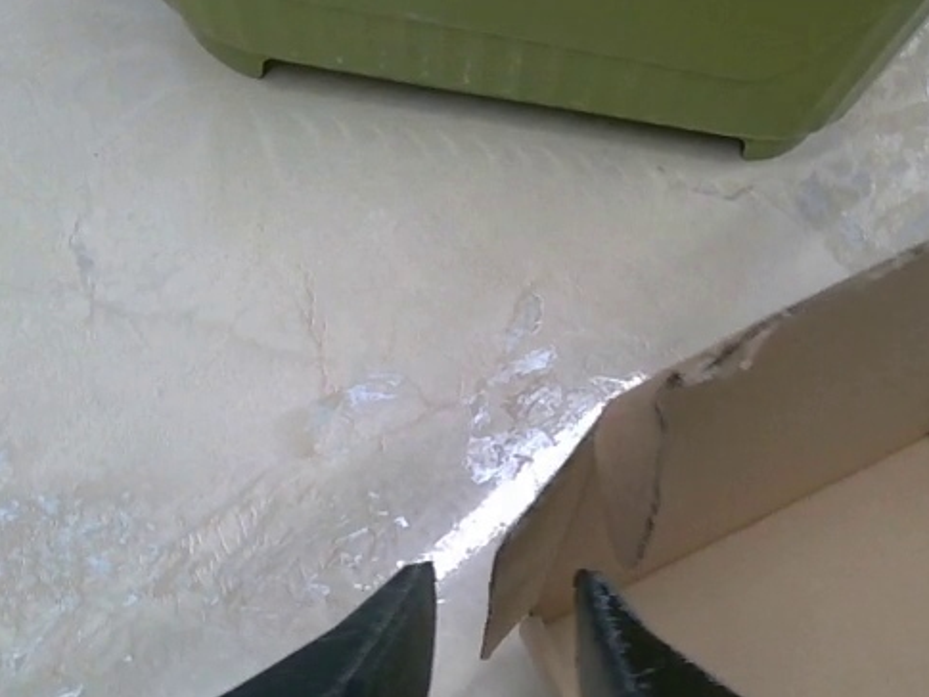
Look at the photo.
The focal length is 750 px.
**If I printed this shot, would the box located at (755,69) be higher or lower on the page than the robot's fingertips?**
higher

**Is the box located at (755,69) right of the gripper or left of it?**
right

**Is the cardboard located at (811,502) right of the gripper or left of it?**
right

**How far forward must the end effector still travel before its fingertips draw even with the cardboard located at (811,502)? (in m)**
0.105 metres

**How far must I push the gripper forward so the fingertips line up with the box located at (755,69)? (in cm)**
24.4 centimetres

